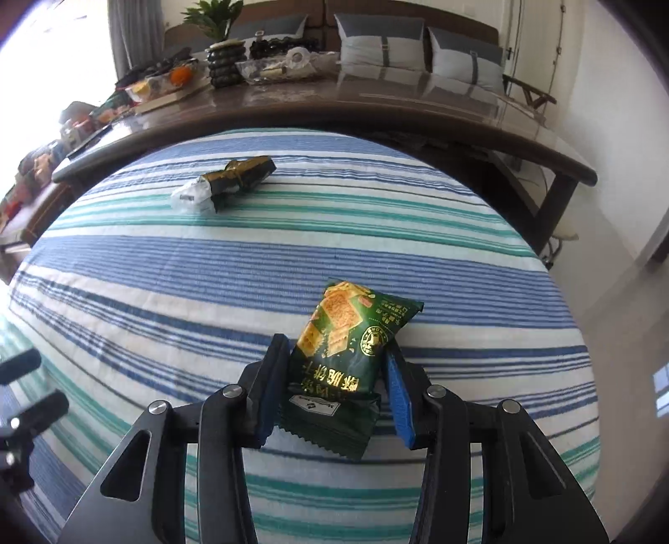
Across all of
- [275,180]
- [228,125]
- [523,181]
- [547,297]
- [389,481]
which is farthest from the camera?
[523,181]

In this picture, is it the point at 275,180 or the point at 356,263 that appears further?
the point at 275,180

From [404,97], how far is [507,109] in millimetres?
391

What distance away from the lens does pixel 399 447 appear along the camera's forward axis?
97 millimetres

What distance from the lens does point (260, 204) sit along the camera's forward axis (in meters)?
0.20

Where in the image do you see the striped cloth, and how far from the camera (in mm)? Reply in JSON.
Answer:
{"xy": [167, 293], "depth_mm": 146}

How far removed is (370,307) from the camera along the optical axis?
0.11 meters

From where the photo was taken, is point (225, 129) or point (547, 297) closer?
point (547, 297)

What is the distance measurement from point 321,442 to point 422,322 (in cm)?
8.5

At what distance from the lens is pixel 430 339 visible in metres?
0.13

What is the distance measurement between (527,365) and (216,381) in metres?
0.18

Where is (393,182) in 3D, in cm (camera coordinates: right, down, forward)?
(5.8, -8.8, 22.6)

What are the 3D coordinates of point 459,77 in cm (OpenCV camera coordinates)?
(82.6, -129.2, 114.7)

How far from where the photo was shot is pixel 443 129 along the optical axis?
1.013ft

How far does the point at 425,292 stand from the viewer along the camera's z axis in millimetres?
151

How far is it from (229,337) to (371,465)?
98 mm

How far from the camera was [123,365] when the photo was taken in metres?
0.11

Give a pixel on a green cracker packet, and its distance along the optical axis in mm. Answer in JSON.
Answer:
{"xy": [345, 356], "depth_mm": 103}

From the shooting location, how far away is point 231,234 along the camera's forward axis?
181 millimetres
